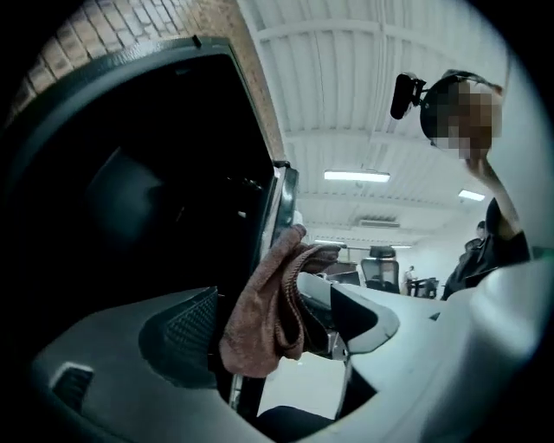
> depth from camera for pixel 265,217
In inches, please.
That's 12.9 inches.
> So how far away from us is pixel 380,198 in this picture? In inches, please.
That's 110.8 inches.
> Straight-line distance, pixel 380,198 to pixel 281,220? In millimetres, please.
The distance is about 3647 millimetres.
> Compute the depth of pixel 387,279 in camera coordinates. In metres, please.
1.208 metres, roughly.
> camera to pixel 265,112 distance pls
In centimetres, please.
Estimated at 106.2 centimetres.
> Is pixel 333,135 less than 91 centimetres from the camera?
No.
